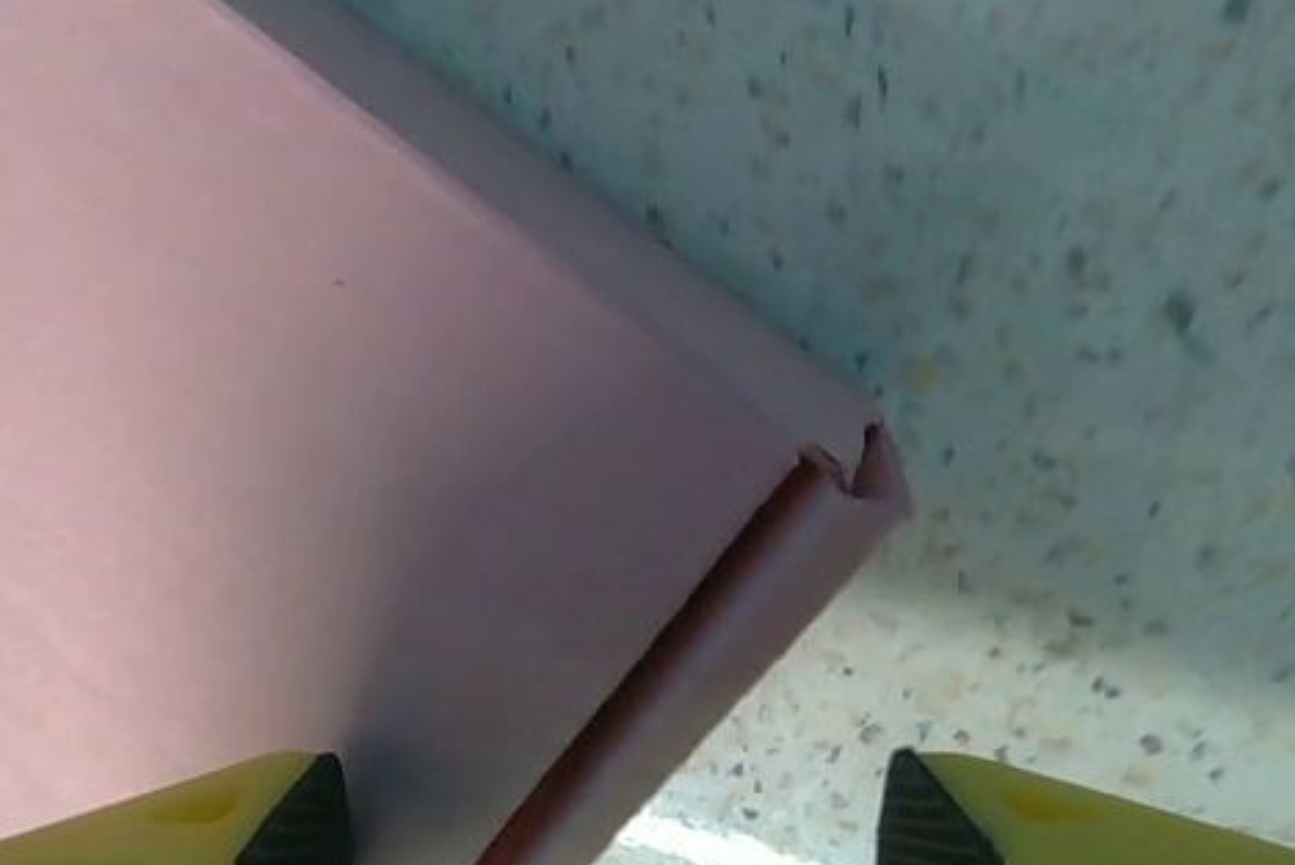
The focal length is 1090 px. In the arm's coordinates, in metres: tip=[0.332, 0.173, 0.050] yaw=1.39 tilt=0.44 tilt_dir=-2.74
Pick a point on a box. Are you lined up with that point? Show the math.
Box: at (194, 407)
Where the gripper would land: (616, 808)
Offset right in the image ≈ -0.033 m
Offset up in the image ≈ 0.035 m
Image right, in the arm's axes = (cos(yaw), sin(yaw)) = (cos(1.39), sin(1.39)) = (0.180, 0.984)
Image up, in the arm's axes = (-sin(yaw), cos(yaw)) = (-0.984, 0.180)
Move = offset right × image right + offset up × image up = -0.033 × (0.180, 0.984) + 0.035 × (-0.984, 0.180) = (-0.040, -0.026) m
Target = tip + move = (0.332, 0.173) + (-0.040, -0.026) = (0.292, 0.147) m
Distance to move = √((-0.040)² + (-0.026)²) = 0.048 m
Lined up (within 0.02 m)? 0.048 ≥ 0.02, so no
